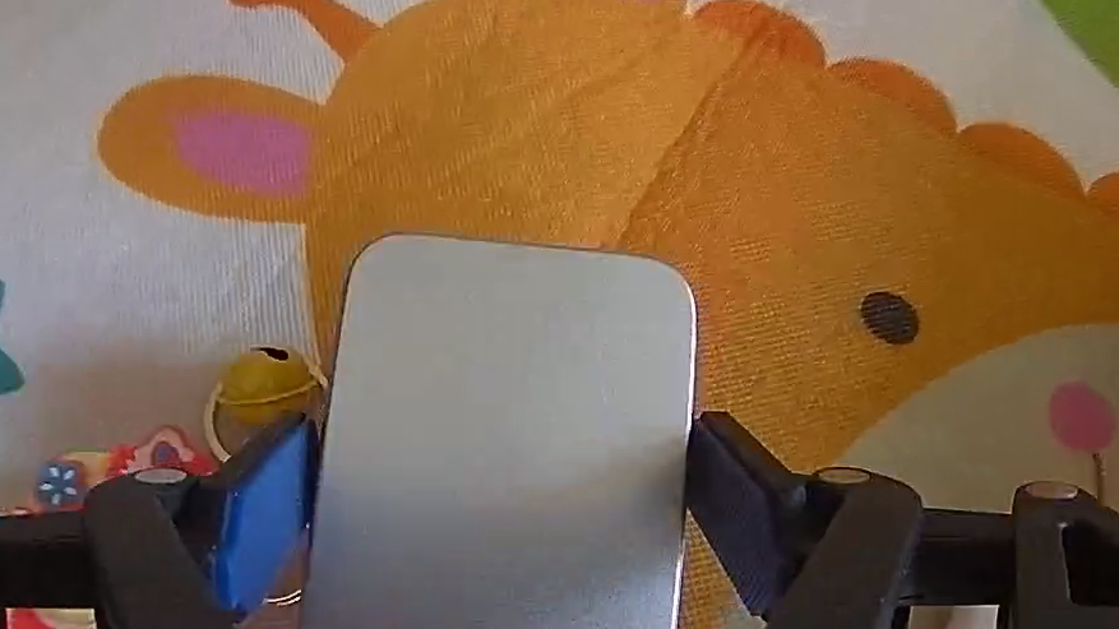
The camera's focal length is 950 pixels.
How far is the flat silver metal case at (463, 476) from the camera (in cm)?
12.1
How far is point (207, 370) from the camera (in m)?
0.205
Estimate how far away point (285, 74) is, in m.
0.252
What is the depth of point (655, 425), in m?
0.121
